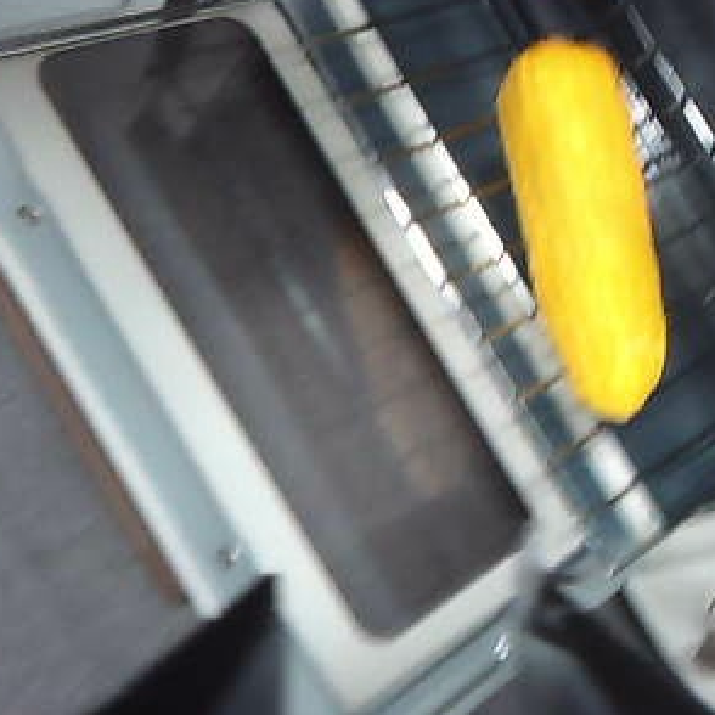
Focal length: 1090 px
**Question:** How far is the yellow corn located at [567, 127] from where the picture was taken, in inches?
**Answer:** 14.2

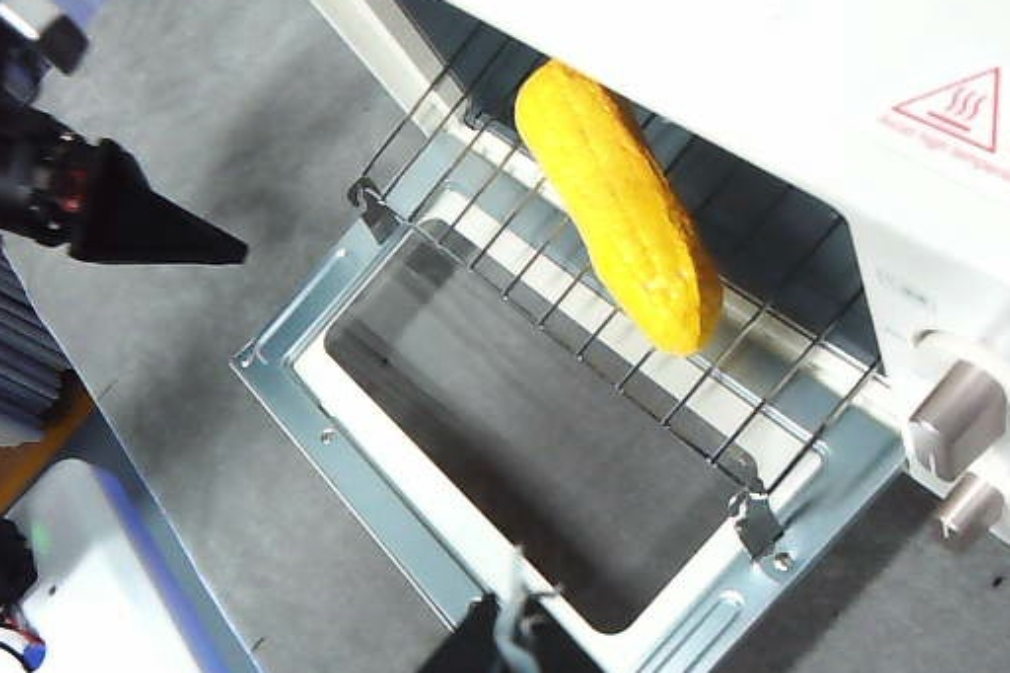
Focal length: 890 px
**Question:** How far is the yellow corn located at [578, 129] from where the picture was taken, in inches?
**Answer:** 12.5

